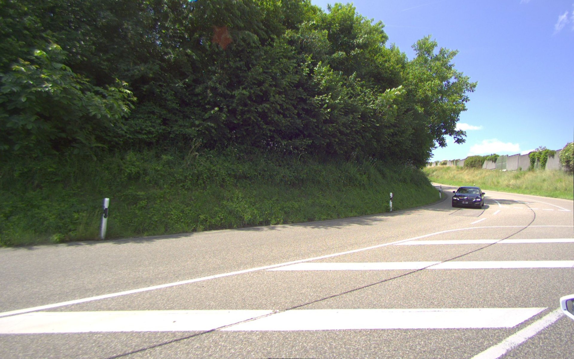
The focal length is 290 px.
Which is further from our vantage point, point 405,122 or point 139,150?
point 405,122

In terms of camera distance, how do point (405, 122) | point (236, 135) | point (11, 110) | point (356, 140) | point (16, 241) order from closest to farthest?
point (16, 241), point (11, 110), point (236, 135), point (356, 140), point (405, 122)

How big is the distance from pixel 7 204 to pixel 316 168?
474 inches

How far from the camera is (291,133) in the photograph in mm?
17068

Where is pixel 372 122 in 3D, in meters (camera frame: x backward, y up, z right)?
(-19.14, 3.71, 5.41)

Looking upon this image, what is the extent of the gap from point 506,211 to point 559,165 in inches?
1748

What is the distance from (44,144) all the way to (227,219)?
5896 millimetres

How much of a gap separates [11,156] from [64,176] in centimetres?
137

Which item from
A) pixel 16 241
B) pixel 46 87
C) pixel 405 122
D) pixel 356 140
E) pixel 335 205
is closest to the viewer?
pixel 16 241

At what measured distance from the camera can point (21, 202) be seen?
7.85m

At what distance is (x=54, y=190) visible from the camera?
28.0 feet

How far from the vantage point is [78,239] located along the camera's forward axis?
24.7ft

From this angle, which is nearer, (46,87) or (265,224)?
(46,87)

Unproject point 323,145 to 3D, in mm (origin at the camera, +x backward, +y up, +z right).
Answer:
(-17314, 2041, 1985)

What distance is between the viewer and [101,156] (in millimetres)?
9818

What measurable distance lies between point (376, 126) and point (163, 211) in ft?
49.6

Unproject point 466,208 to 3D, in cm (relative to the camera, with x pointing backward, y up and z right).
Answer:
(-1799, -160, 1085)

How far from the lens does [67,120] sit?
9.63m

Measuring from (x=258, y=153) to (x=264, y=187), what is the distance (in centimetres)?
179

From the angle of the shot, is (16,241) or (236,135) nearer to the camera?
(16,241)

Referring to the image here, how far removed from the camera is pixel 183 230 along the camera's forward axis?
906cm

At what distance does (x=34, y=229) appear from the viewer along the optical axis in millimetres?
7492

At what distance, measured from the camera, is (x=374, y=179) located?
19.7 metres
